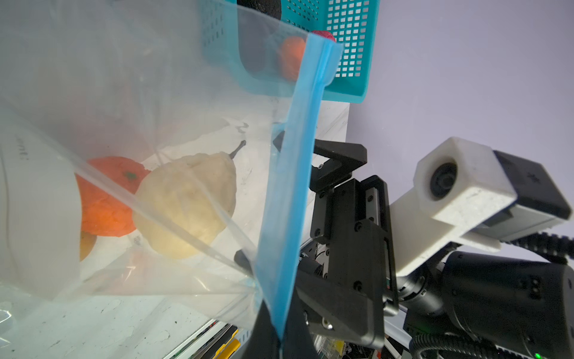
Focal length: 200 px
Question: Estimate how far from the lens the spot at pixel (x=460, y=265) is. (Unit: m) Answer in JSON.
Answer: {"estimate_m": 0.154}

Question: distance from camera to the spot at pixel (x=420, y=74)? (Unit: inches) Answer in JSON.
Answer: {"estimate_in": 22.1}

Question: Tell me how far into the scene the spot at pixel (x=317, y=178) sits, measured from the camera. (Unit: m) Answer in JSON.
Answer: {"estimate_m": 0.202}

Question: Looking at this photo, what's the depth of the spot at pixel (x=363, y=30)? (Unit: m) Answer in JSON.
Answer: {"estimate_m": 0.405}

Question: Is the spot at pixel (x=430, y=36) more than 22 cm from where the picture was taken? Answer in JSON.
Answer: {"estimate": true}

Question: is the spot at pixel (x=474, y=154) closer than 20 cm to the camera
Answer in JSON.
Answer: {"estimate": true}

